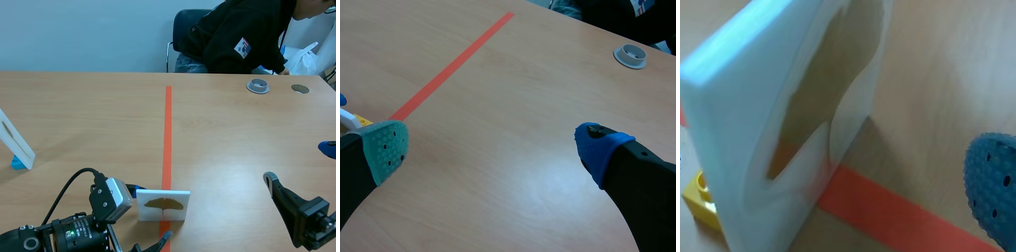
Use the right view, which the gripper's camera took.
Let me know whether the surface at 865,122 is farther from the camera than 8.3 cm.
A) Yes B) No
A) Yes
